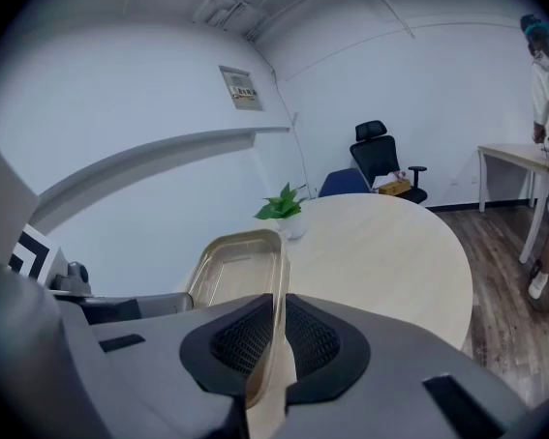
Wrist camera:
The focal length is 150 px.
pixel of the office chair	column 378, row 158
